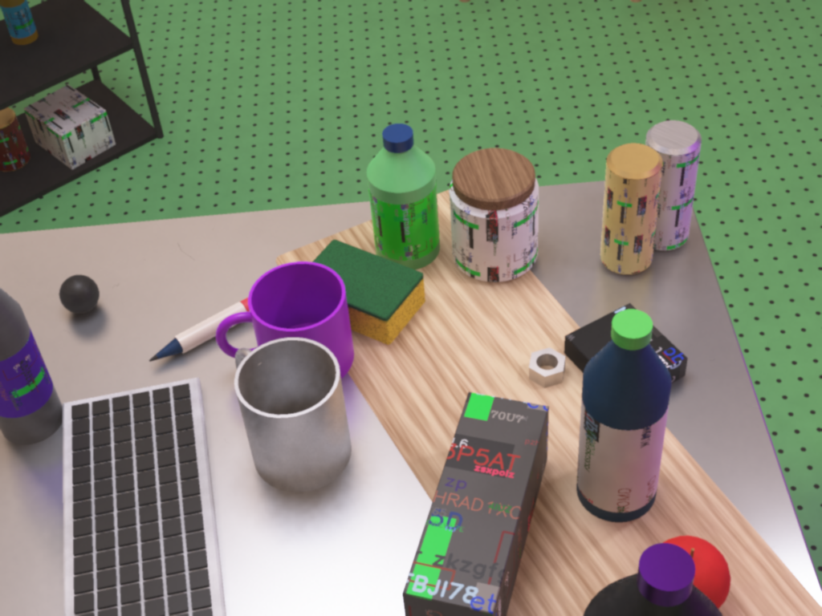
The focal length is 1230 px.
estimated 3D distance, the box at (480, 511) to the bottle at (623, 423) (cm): 13
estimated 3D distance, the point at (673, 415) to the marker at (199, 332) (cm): 46
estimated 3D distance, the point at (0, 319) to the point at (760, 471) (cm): 67
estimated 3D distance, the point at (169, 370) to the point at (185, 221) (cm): 22
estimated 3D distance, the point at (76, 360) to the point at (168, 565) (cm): 28
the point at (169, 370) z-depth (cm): 120
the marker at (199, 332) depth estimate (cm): 121
